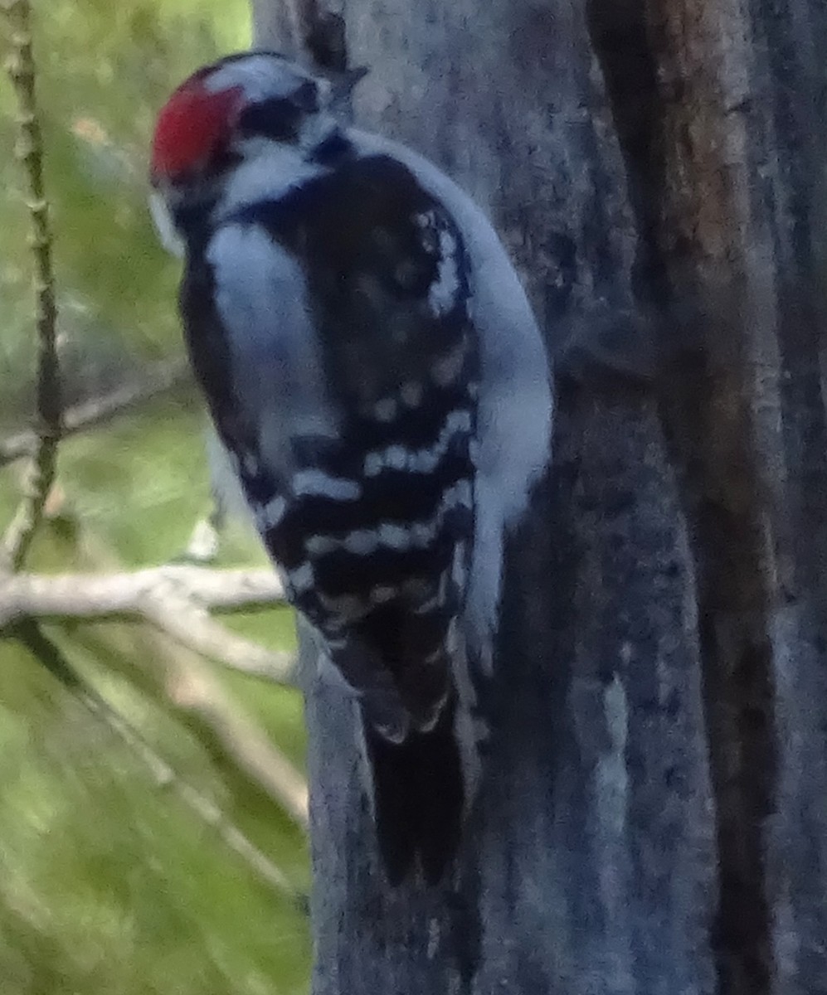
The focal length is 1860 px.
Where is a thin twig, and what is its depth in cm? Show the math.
Pixel: (155, 761)
Edges: (20, 626), (304, 909)
Size in pixels = sqrt((304 - 20)**2 + (909 - 626)**2) = 401 px
Actual size ~ 7.2 cm
Depth = focal length * actual size / size in pixels = 1860 * 7.2 / 401 = 33.4 cm
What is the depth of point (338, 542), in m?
0.230
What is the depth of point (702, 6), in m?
0.230
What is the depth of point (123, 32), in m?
0.304
